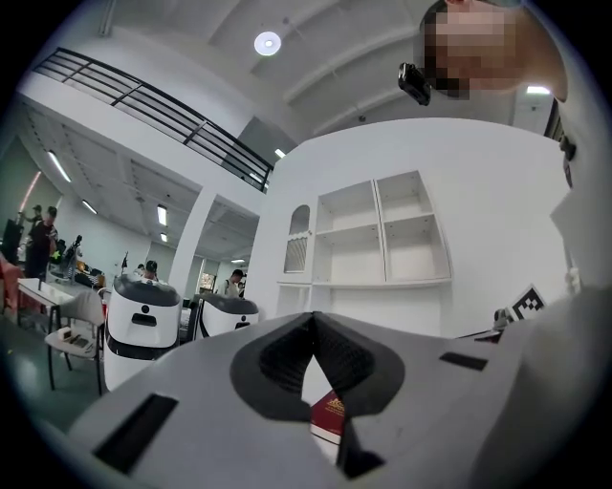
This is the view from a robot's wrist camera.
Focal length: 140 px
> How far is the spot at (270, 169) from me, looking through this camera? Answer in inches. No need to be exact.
roughly 106 inches
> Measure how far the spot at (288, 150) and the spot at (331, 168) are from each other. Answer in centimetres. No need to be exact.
roughly 285 centimetres
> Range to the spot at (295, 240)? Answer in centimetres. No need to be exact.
roughly 101 centimetres
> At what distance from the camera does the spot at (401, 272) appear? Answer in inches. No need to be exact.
roughly 30 inches
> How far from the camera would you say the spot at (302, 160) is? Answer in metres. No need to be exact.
roughly 2.00 metres
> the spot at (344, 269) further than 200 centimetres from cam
no
